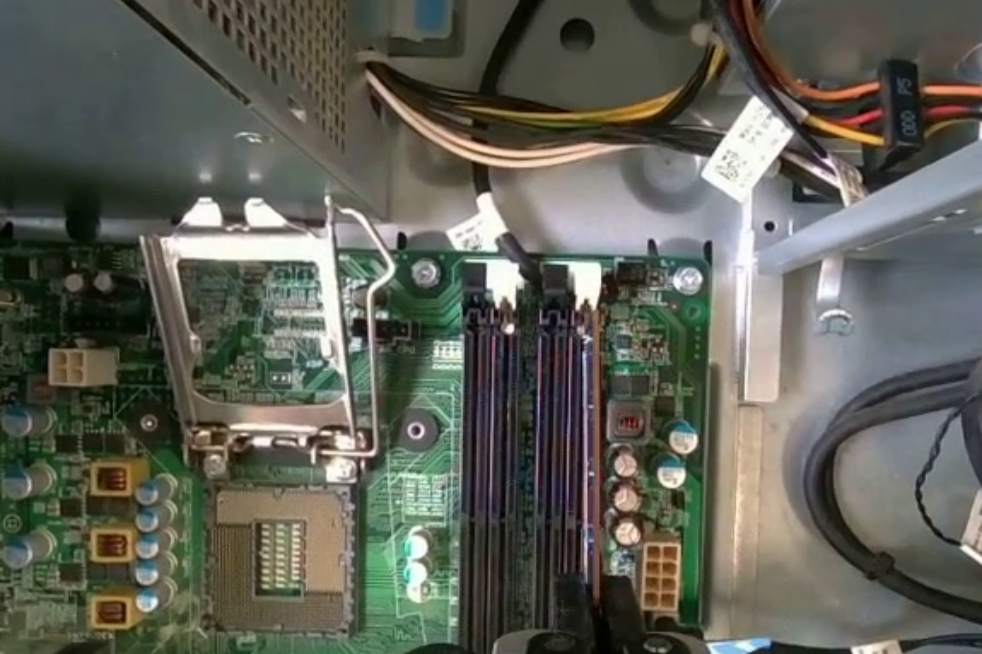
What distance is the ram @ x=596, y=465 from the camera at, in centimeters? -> 17.7 cm
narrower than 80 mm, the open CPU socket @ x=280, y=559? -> Yes
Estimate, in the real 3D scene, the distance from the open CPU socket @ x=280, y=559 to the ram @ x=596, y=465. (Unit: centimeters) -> 9.3 cm
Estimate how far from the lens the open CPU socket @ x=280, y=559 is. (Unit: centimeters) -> 18.9 cm
